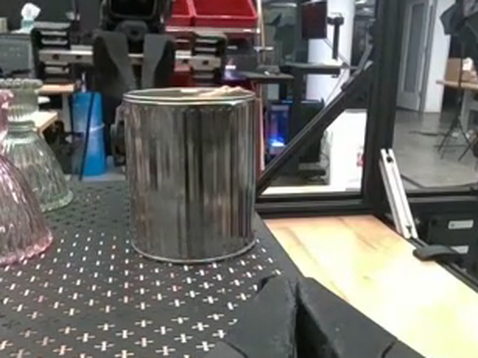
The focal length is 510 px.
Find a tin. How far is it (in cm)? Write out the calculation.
Location: (192, 173)
Edge pixels: (127, 177), (254, 174)
Span in pixels = sqrt((254 - 127)**2 + (177 - 174)**2) = 127 px
Physical span ~ 7.2 cm
Depth = focal length * physical span / span in pixels = 510 * 7.2 / 127 = 28.9 cm
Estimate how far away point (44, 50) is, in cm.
46.3
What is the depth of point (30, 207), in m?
0.29
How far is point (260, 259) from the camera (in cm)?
28.7
